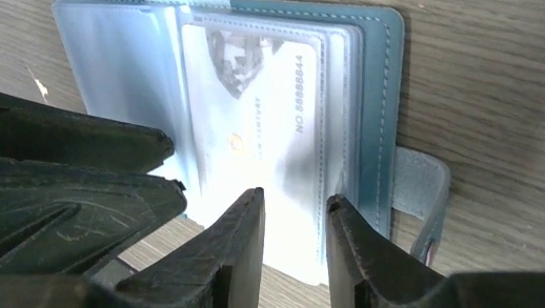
Depth of point (238, 259) from the viewer (cm)? Number only.
9.2
camera to point (246, 80) distance pls
Use cm. Number only.
14.9
How far does point (298, 260) lie from the point of view of this shot (cm)? Number only.
17.1
Which is farther from the spot the photo was taken from, point (286, 249) or point (522, 224)?
point (286, 249)
How far is point (96, 105) from me, looking through this camera (cm)? Number only.
21.7
What depth does the camera see point (376, 240) at (cm)? Number only.
9.9
